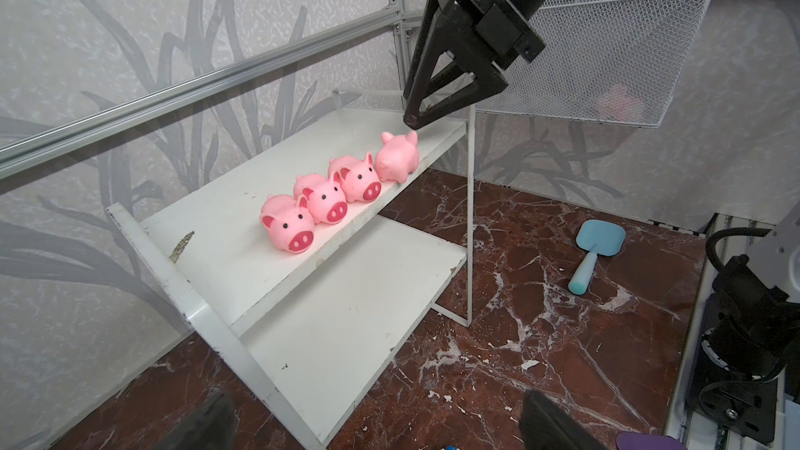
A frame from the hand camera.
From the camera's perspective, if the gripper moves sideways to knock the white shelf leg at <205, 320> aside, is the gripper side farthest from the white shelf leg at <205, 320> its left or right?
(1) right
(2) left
(1)
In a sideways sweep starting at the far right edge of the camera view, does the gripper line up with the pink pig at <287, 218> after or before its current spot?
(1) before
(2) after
(2)
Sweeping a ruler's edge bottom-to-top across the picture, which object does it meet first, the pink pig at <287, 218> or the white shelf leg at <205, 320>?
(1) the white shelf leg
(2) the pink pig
(1)
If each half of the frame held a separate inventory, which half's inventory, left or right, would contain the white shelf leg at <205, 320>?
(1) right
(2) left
(2)
